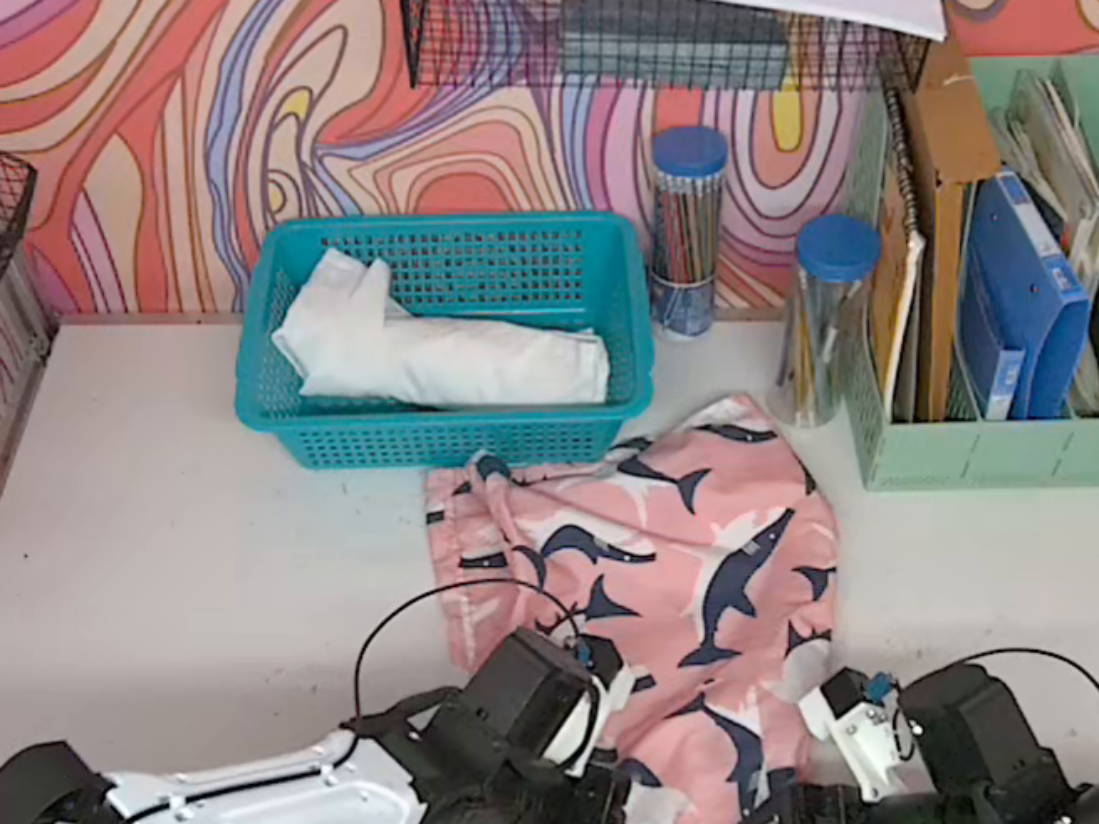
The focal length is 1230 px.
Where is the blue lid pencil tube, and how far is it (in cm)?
(685, 212), 110.9 cm
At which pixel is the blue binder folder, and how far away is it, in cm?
(1027, 297), 97.0 cm
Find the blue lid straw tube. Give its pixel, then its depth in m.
(838, 262), 0.980 m
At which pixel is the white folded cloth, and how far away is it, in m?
(344, 334), 1.117 m
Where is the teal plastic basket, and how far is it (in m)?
(371, 338), 1.121 m
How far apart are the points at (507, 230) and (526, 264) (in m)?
0.046
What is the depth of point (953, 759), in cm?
71.7
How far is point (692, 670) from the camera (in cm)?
97.3
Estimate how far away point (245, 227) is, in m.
1.186
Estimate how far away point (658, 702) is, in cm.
94.9
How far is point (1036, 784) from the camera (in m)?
0.704
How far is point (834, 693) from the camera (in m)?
0.838
